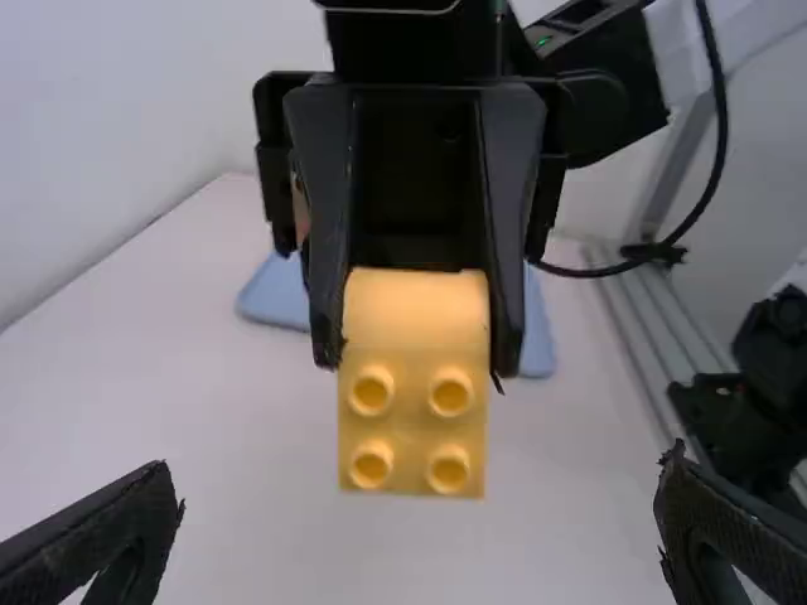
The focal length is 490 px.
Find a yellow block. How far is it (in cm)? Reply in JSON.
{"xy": [415, 380], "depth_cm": 10.0}
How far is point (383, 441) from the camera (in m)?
0.102
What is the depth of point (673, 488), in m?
0.088
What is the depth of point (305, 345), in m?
0.548
